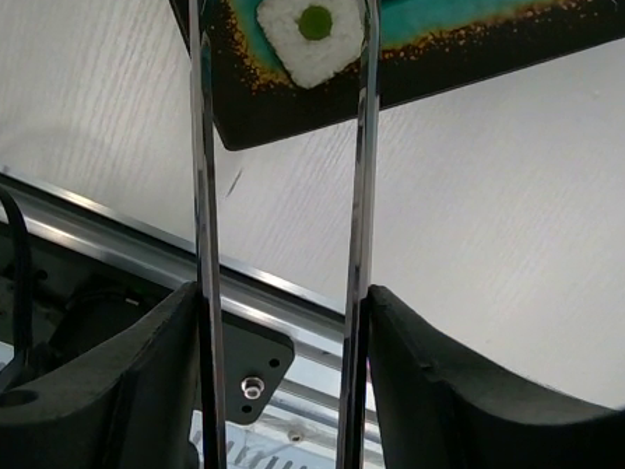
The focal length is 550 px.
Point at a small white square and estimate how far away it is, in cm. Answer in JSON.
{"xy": [312, 63], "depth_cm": 22.5}
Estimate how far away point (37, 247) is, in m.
0.294
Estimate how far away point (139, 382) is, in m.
0.085
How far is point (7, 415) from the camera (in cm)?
6.2
